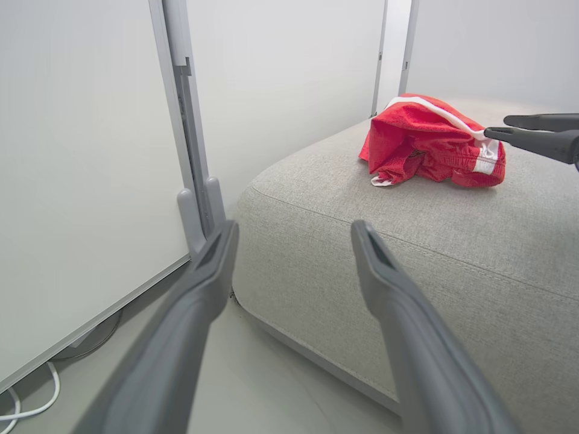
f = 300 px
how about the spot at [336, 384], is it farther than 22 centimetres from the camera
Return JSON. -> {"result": true}
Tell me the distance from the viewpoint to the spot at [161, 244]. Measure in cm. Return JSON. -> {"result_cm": 66.0}
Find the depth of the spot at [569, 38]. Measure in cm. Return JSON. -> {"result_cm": 88.7}
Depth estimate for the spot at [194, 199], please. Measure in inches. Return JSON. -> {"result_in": 27.7}
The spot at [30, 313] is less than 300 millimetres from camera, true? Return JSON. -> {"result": false}
